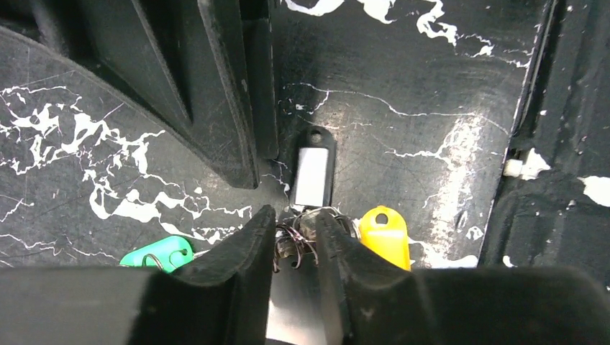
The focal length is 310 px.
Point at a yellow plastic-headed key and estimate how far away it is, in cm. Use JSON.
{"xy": [382, 228], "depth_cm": 15.0}
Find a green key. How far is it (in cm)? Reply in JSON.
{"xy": [166, 254], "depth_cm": 17.1}
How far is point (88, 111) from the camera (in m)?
0.201
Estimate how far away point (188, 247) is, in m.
0.169
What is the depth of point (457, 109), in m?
0.151
